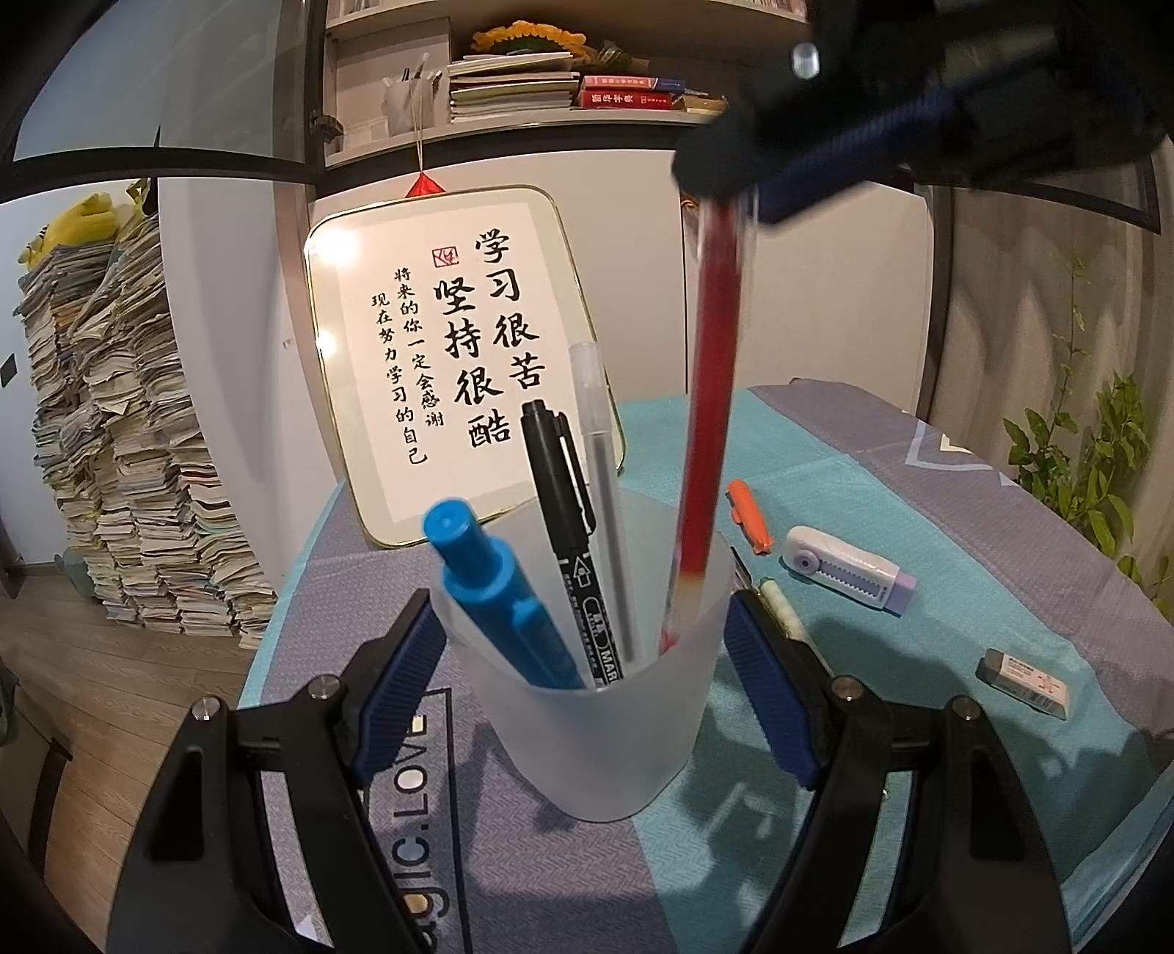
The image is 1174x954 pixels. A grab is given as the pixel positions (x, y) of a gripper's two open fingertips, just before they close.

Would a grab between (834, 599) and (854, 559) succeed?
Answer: Yes

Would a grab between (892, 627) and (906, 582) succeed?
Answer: Yes

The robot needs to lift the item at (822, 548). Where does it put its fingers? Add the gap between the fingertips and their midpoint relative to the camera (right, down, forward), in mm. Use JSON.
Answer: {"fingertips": [[769, 554], [915, 612]], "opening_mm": 90, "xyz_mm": [132, 55, 204]}

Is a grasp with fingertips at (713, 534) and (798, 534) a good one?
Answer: Yes

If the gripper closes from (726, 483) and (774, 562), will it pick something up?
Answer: No

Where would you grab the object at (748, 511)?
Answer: [[722, 520], [773, 516]]

